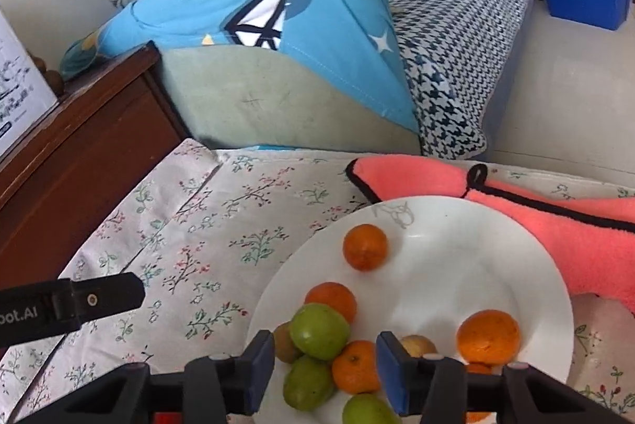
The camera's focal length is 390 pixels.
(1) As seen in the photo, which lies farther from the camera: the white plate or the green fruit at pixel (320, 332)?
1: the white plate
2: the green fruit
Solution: 1
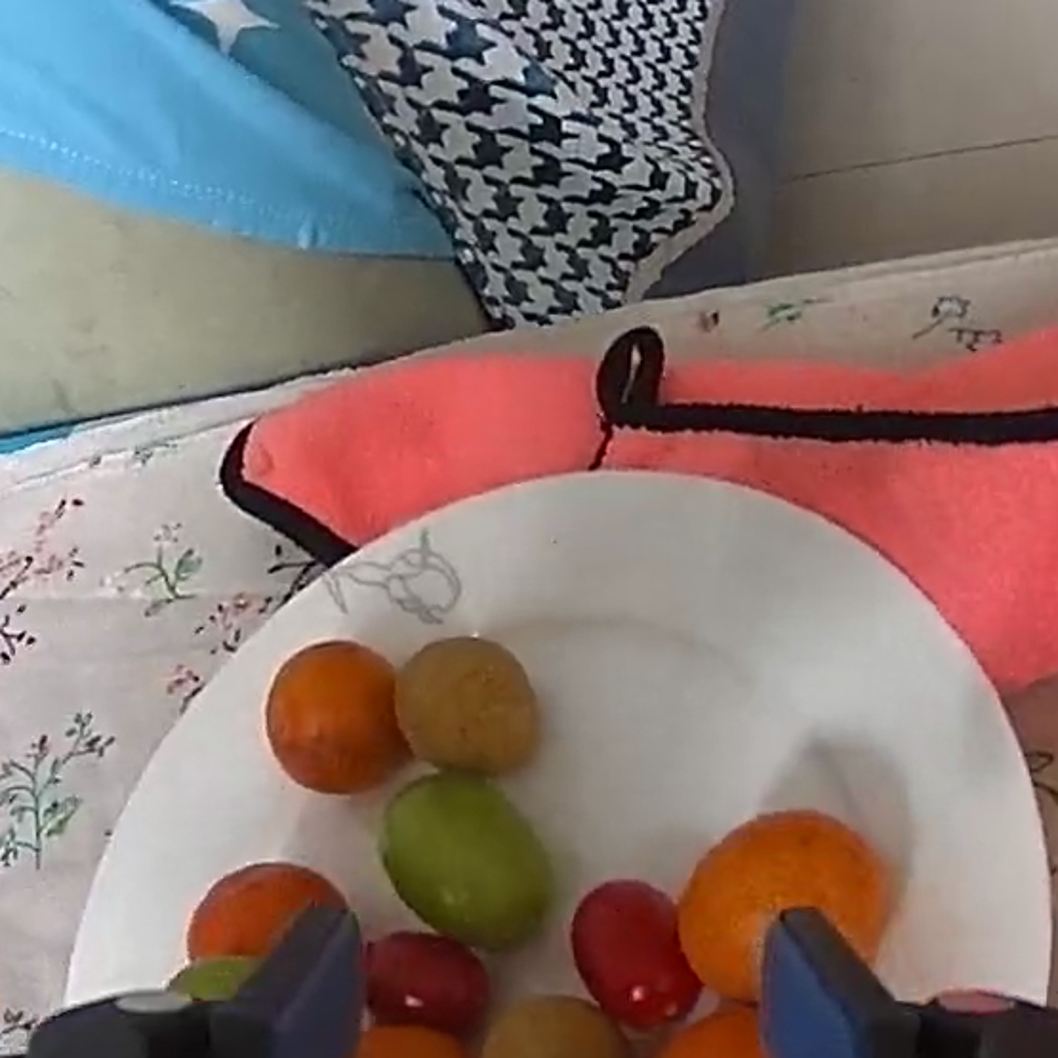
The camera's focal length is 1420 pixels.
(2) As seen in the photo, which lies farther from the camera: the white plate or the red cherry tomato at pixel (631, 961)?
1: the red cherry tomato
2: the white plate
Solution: 2
